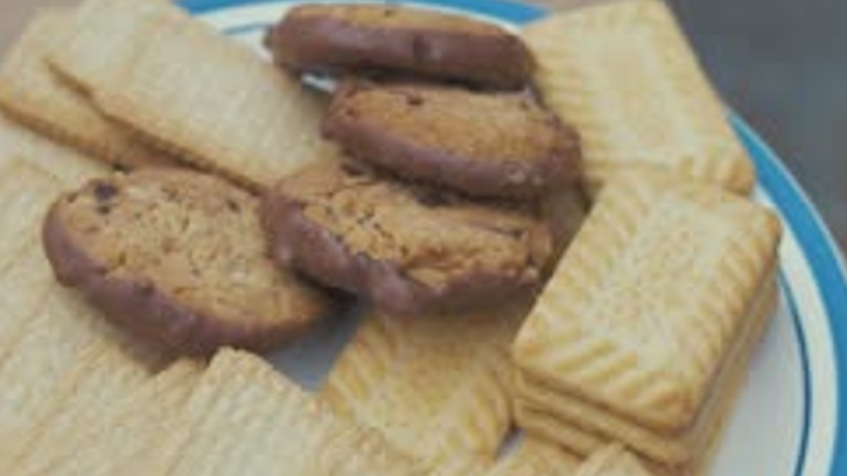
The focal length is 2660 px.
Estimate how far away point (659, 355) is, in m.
0.525
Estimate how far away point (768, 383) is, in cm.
56.2
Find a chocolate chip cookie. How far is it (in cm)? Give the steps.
Location: (180, 260)
Endpoints: (50, 208), (320, 316)
Size in pixels = √((320 - 50)² + (316 - 208)²) = 291 px
Physical size ≈ 6.0 cm
Distance = focal length · physical size / size in pixels = 2660 · 6.0 / 291 = 54.8 cm
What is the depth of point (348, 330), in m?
0.577
